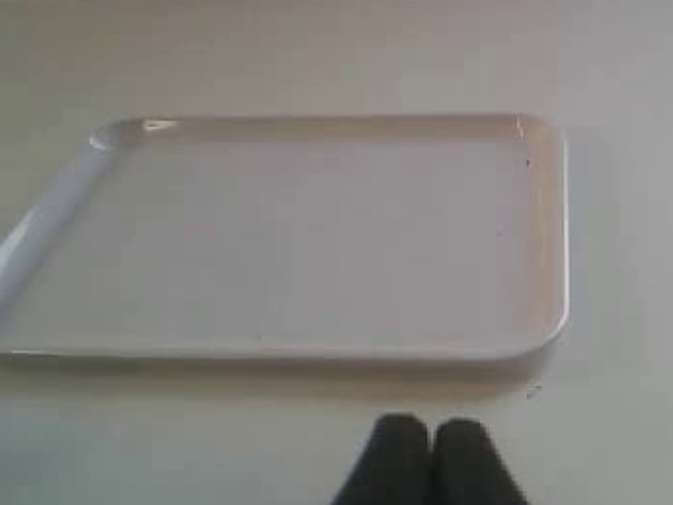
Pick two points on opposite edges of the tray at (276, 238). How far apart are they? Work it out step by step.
True span ≈ 27.0 cm
Edges: (2, 239), (566, 239)
Span in pixels = 566 − 2 = 564 px
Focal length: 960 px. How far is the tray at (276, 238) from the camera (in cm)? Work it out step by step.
Depth = focal length × true span / span in pixels = 960 × 27.0 / 564 = 46.0 cm
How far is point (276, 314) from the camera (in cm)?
41.4
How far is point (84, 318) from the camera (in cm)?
42.5
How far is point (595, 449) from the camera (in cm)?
33.9
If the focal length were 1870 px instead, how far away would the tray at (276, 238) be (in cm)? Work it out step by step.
Depth = focal length × true span / span in pixels = 1870 × 27.0 / 564 = 89.5 cm
